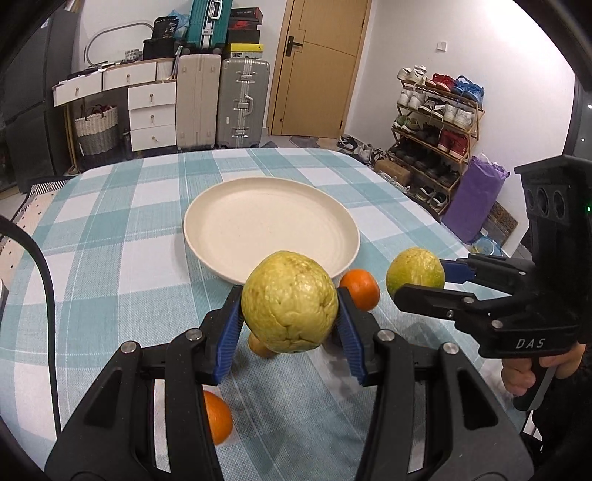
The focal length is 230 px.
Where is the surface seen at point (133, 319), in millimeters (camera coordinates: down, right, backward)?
(82, -147, -165)

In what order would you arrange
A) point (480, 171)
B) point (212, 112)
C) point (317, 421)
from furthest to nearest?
point (212, 112), point (480, 171), point (317, 421)

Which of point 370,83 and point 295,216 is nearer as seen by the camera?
point 295,216

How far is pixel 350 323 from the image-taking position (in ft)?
0.294

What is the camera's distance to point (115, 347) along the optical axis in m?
0.137

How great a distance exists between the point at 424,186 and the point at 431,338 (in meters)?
1.837

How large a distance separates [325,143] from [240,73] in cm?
136.4

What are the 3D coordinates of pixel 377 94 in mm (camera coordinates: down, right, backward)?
(-1519, 965, -2039)

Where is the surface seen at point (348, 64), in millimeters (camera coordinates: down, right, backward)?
(-1923, 671, -2037)

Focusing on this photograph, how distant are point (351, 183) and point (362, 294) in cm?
34.1

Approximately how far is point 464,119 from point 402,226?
58.69 inches

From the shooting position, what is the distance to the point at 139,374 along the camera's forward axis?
5.4 centimetres

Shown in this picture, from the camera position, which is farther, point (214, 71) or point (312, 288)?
point (214, 71)

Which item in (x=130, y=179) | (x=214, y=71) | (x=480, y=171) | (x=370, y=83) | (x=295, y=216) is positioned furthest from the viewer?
(x=370, y=83)

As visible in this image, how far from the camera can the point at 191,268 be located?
0.765 ft

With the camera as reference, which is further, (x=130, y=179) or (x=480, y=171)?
(x=480, y=171)

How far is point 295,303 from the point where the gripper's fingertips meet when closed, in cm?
4.0

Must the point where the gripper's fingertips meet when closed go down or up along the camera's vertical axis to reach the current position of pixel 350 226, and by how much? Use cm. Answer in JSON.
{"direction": "up", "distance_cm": 4.1}

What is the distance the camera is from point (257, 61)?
1275mm

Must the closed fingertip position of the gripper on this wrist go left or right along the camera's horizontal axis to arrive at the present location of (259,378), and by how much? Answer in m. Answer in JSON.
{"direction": "left", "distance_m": 0.025}

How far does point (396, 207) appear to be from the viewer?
1.418 ft

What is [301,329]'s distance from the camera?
8.9 cm

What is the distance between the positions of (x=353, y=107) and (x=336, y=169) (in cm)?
246.4

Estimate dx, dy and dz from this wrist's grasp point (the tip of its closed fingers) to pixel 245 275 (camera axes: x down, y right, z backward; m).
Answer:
(0.009, -0.044, -0.093)

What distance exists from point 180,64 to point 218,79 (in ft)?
1.051

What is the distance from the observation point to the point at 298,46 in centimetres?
175.1

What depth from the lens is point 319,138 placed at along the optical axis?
2.580 metres
